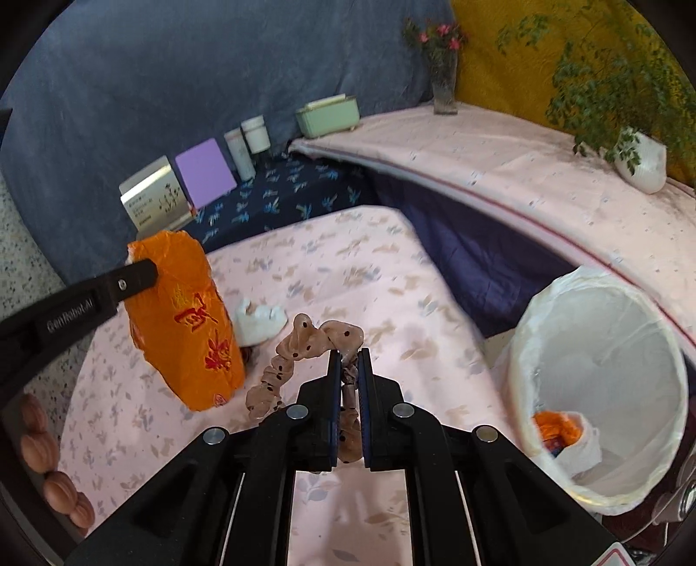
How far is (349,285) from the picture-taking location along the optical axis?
31.6 centimetres

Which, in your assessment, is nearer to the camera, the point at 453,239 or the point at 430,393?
the point at 430,393

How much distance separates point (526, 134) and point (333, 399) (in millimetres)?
871

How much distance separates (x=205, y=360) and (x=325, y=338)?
4.92 inches

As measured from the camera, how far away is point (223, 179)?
2.573 ft

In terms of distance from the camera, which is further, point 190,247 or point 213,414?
point 213,414

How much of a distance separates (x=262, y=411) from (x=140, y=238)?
832 millimetres

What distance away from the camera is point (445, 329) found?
24.1 cm

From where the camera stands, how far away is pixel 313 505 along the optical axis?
0.519ft

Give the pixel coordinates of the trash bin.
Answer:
(653, 331)

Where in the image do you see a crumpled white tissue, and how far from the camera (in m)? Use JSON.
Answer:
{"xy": [260, 321], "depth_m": 0.306}

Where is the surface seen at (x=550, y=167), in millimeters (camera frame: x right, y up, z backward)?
(409, 255, -390)

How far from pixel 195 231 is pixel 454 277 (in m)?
0.729

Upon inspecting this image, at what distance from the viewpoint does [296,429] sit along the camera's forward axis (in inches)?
2.79

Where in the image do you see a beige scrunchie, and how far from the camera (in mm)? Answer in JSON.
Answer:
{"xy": [305, 338], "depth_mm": 131}

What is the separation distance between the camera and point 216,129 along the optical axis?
0.736 metres

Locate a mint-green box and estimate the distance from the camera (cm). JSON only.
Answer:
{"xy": [329, 113], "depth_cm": 72.0}

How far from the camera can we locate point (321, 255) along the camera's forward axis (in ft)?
1.217

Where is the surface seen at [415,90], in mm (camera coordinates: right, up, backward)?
(286, 886, -910)

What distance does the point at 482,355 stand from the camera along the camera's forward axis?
0.221 meters

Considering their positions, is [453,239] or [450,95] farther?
[450,95]
